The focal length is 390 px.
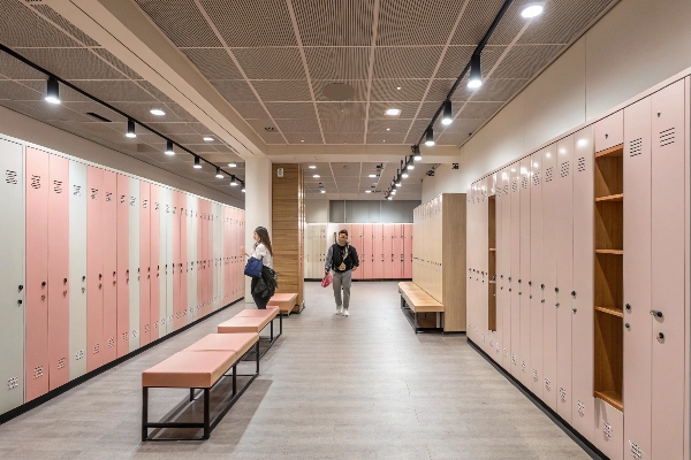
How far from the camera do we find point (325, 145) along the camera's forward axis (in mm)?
7434

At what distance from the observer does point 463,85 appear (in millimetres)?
4578

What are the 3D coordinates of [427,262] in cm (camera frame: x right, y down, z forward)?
(161, 64, 767)

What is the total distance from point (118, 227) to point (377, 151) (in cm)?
461

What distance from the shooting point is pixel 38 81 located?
167 inches

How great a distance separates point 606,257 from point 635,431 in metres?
1.06

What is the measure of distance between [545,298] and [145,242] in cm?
497

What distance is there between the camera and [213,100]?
4.72 meters

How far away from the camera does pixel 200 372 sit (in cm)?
283

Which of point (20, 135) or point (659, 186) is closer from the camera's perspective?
point (659, 186)

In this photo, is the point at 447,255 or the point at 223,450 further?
the point at 447,255

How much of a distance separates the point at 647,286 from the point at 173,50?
4.12 m

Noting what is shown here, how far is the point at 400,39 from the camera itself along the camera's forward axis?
350 centimetres

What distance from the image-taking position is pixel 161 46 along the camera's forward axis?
3.46m

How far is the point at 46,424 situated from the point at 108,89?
351cm

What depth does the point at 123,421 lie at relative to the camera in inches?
125

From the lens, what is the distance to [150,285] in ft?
18.2

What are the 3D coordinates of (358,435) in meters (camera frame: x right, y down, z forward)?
(0.10, 1.55, 2.95)

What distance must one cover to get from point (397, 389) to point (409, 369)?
2.14ft

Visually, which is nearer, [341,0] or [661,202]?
[661,202]

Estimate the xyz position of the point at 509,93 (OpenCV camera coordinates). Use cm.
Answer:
(202, -168, 483)

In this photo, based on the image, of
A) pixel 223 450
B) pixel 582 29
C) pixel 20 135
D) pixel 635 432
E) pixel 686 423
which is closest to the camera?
pixel 686 423

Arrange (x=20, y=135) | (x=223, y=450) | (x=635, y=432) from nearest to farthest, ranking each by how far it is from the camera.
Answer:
1. (x=635, y=432)
2. (x=223, y=450)
3. (x=20, y=135)
